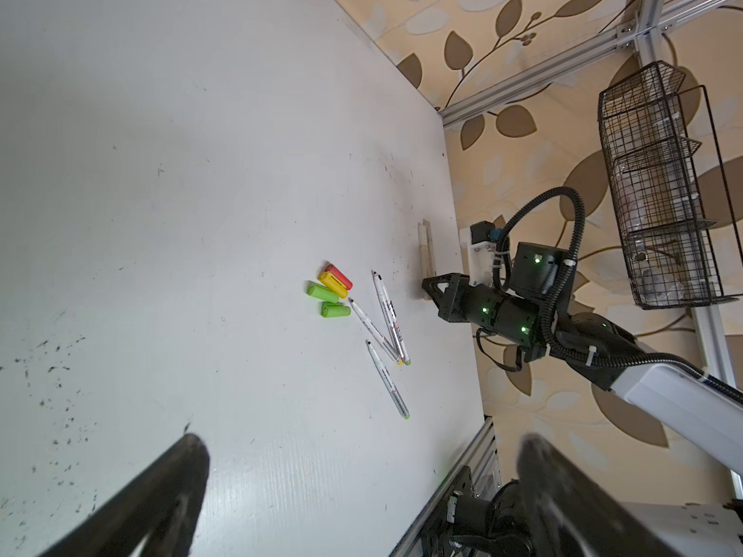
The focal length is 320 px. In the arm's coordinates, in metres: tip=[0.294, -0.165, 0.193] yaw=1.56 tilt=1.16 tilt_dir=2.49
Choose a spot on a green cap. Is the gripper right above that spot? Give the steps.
Green cap: pixel (322, 292)
Spot straight below the gripper: (119, 428)
Offset right in the image ≈ 0.157 m
Offset up in the image ≈ 0.115 m
Image right, in the arm's axes = (cos(yaw), sin(yaw)) = (cos(1.56), sin(1.56)) = (0.011, 1.000)
Image up, in the arm's axes = (-sin(yaw), cos(yaw)) = (-1.000, 0.011)
Move = offset right × image right + offset up × image up = 0.157 × (0.011, 1.000) + 0.115 × (-1.000, 0.011) = (-0.113, 0.158) m
Target = tip + move = (0.294, -0.165) + (-0.113, 0.158) = (0.181, -0.007) m
Distance to move = √((-0.113)² + 0.158²) = 0.194 m
Lined up (within 0.02 m)? 0.194 ≥ 0.02, so no
